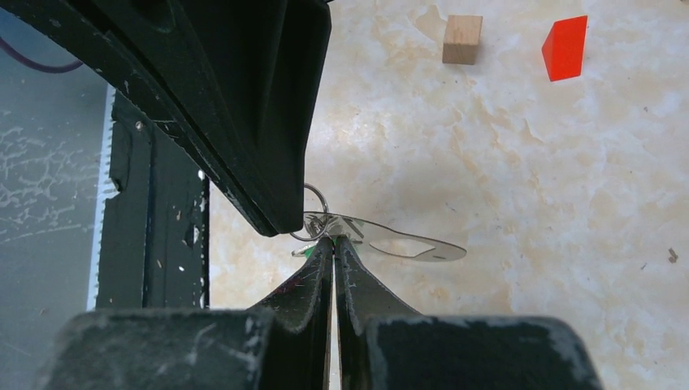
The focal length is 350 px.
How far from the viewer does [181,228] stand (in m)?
0.35

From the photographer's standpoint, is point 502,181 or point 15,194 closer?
point 502,181

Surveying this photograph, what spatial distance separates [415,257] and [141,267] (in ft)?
0.86

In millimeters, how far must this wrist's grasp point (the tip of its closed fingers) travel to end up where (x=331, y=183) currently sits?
184

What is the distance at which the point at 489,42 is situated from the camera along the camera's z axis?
13.02 inches

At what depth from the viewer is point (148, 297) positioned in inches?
13.27

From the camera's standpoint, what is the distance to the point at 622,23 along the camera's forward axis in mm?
309

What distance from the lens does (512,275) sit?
0.28m

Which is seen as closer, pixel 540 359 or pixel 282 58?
pixel 540 359

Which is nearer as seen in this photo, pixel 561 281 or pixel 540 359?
pixel 540 359

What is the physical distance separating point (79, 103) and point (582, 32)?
530 mm

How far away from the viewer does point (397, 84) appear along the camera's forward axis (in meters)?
0.34

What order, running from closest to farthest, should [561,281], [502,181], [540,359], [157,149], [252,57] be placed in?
[540,359]
[252,57]
[561,281]
[502,181]
[157,149]

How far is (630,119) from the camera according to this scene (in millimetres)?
288

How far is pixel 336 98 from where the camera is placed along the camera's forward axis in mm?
351

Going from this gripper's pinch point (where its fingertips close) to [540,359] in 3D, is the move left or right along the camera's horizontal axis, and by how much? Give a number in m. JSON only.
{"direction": "right", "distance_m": 0.022}

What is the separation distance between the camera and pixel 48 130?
0.41 m

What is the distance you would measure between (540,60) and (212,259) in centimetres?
35.7

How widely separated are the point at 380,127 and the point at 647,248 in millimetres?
233

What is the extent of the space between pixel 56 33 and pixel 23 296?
41.6 cm

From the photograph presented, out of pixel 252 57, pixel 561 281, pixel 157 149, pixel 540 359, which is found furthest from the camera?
pixel 157 149

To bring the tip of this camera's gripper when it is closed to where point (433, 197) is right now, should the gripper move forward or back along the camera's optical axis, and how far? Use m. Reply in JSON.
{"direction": "forward", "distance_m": 0.158}

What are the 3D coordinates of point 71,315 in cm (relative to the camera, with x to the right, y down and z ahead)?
(-27.2, 11.8, 34.6)

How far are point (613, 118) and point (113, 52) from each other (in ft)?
1.15

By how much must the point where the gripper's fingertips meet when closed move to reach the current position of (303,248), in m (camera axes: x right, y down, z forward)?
(-0.034, 0.026, 0.172)

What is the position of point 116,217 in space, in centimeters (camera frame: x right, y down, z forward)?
(-23.7, 2.1, 36.2)

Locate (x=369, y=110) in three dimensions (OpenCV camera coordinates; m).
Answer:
(0.024, -0.084, 0.340)
